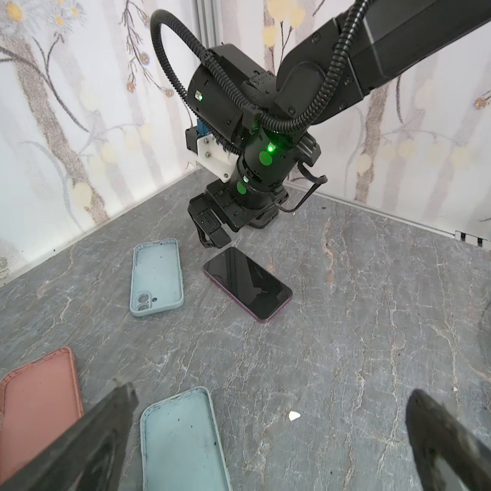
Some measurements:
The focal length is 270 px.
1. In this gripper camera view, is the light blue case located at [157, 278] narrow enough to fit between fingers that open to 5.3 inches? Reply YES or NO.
YES
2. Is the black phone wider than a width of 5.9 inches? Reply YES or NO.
NO
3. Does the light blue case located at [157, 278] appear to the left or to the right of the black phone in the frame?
left
